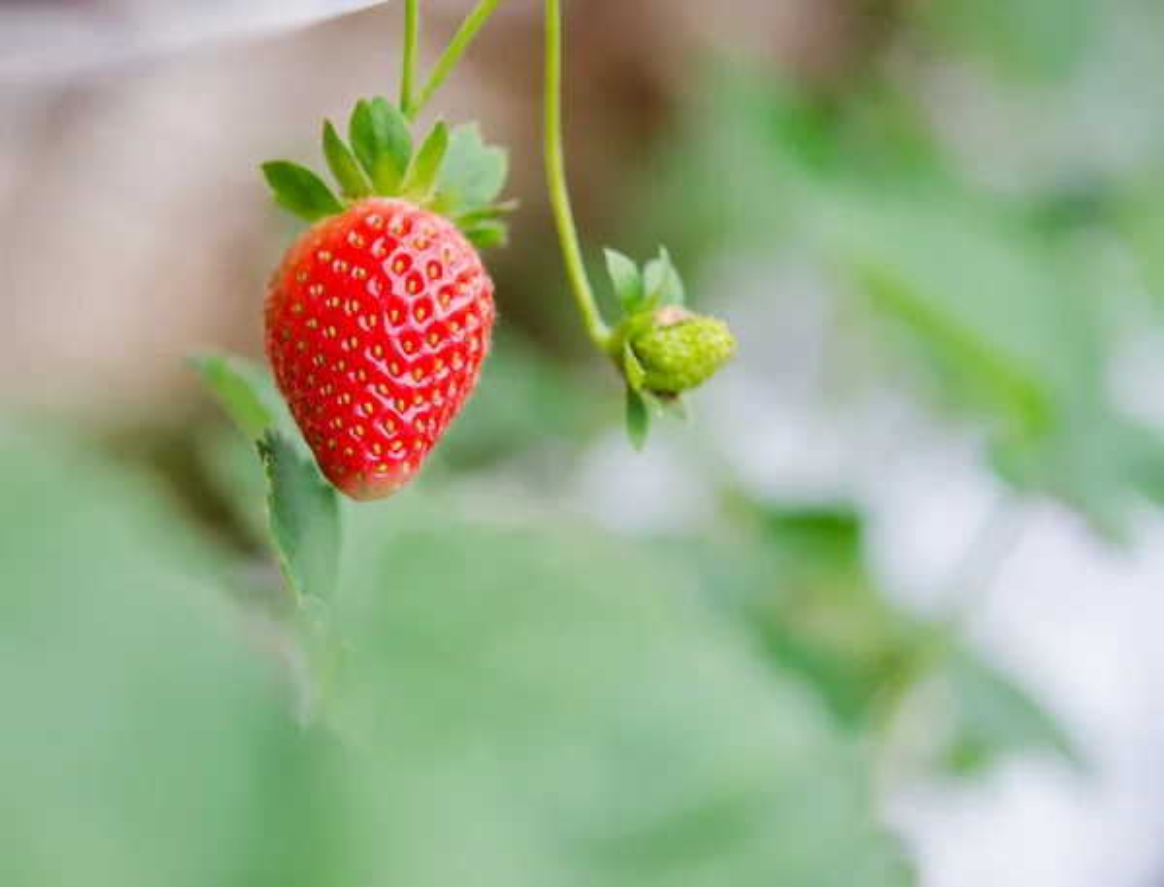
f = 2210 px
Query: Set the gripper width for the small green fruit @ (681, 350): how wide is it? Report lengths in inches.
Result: 0.4in.
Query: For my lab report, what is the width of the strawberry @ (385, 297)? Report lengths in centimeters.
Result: 2.9cm.
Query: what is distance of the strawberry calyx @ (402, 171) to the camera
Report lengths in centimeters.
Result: 28.0cm.
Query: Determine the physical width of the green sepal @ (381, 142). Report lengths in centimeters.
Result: 0.7cm.
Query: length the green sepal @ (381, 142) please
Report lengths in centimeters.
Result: 1.2cm.
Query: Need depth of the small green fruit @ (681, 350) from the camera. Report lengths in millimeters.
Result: 276mm.
